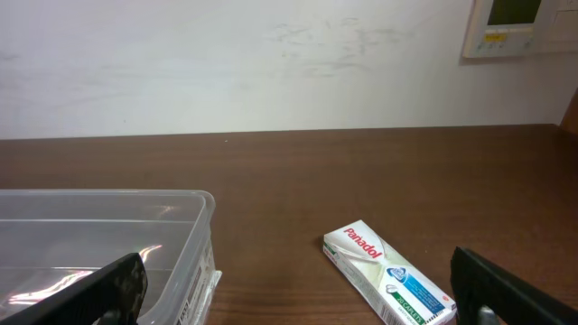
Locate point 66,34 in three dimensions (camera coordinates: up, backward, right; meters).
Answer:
(0.236, -0.540, -0.409)

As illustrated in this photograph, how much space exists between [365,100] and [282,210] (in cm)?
32.4

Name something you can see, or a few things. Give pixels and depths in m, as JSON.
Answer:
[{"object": "white Panadol box", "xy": [388, 274], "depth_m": 0.258}]

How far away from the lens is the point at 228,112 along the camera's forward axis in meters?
0.613

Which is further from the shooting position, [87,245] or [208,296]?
[87,245]

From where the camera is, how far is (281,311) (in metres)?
0.266

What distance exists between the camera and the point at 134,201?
268 millimetres

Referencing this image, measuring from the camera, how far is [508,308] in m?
0.064

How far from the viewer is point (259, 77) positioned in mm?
575

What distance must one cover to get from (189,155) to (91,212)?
0.892ft

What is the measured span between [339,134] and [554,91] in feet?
1.435

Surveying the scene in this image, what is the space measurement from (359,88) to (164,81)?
389 millimetres

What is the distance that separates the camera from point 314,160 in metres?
0.514

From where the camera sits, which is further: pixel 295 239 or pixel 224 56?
pixel 224 56

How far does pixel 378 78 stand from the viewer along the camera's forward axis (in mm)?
574

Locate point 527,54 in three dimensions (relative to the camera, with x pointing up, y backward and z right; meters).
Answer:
(0.201, -0.545, 0.454)

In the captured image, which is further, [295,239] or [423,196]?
[423,196]

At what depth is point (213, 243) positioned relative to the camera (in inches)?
13.57
